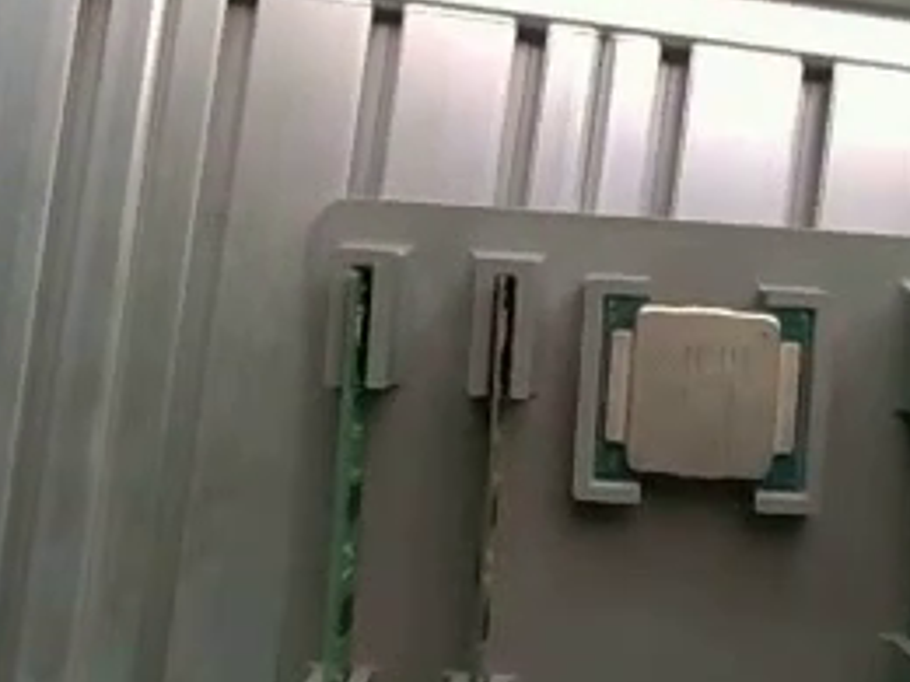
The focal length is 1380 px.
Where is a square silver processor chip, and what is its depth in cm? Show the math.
Position in the image: (705, 365)
Edge pixels: (691, 478), (700, 310)
Size in the image = sqrt((700 - 691)^2 + (478 - 310)^2) = 168 px
Physical size: about 4.3 cm
Distance = focal length * physical size / size in the image = 1380 * 4.3 / 168 = 35.3 cm
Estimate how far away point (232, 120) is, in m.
0.377
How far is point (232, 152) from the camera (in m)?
0.376
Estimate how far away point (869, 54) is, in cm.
38.2
